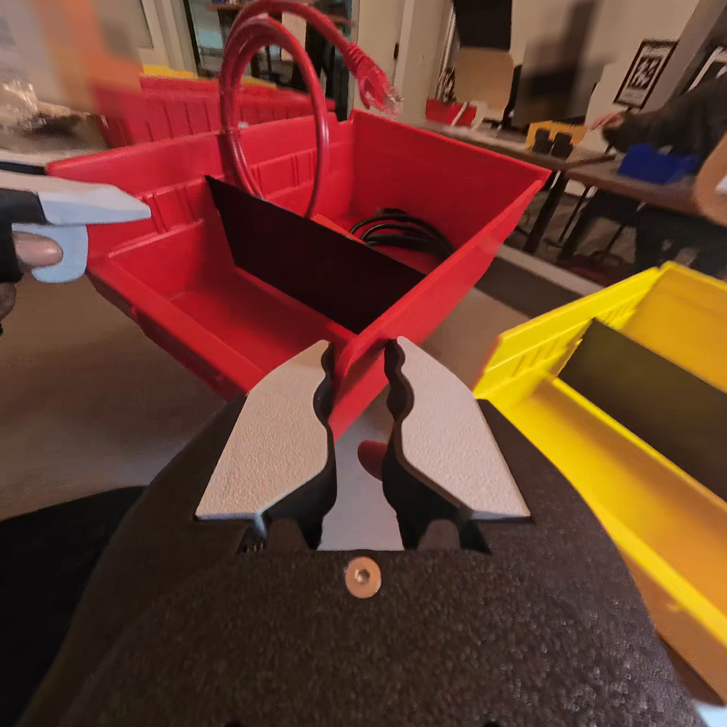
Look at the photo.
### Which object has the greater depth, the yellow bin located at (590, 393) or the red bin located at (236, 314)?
The yellow bin

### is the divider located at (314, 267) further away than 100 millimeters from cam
Yep

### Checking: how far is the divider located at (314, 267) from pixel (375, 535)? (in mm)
184 millimeters

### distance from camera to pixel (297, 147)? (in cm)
28.0 centimeters

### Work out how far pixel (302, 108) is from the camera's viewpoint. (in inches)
24.2 inches

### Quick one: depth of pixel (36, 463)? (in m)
0.207 meters

